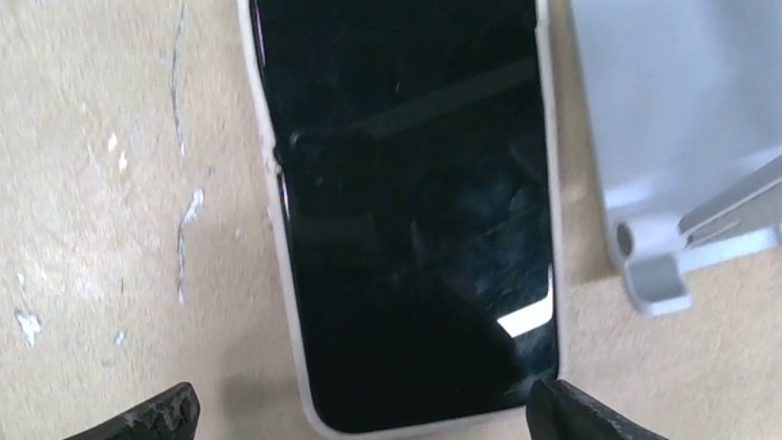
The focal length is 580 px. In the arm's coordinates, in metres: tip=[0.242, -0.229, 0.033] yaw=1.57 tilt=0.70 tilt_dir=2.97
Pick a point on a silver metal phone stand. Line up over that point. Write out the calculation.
Silver metal phone stand: at (713, 148)
Spot straight below the gripper: (369, 377)
Gap right in the image ≈ 0.103 m
Gap up in the image ≈ 0.066 m
Image right, in the arm's axes = (cos(yaw), sin(yaw)) = (cos(1.57), sin(1.57)) = (0.001, 1.000)
Image up, in the arm's axes = (-sin(yaw), cos(yaw)) = (-1.000, 0.001)
Move = gap right × image right + gap up × image up = 0.103 × (0.001, 1.000) + 0.066 × (-1.000, 0.001) = (-0.066, 0.103) m
Target = tip + move = (0.242, -0.229) + (-0.066, 0.103) = (0.176, -0.126) m
Distance to move = √((-0.066)² + 0.103²) = 0.122 m
Lined up to begin with (within 0.02 m)? 0.122 ≥ 0.02, so no
